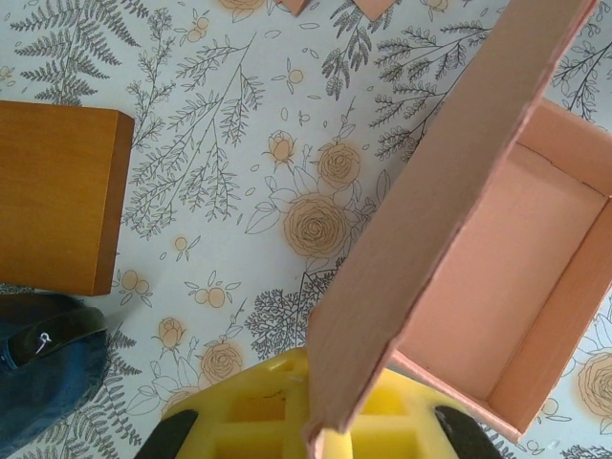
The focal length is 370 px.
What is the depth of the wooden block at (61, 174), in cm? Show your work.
Physical size ≈ 11.9 cm
Edge pixels: (52, 290), (67, 106)
Size in the image = √((67 - 52)² + (290 - 106)²) = 185 px
Distance = focal length × physical size / size in the image = 370 × 11.9 / 185 = 23.8 cm
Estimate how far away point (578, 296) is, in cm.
19.1
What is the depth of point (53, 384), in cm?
18.5
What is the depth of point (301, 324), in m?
0.233
